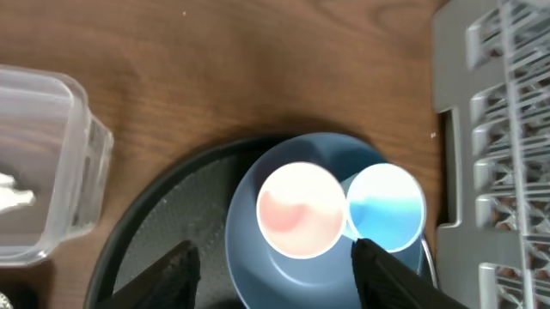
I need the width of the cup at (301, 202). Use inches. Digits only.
3.0
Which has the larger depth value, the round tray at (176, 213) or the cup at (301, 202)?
round tray
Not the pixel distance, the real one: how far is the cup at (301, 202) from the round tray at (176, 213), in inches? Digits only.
5.2
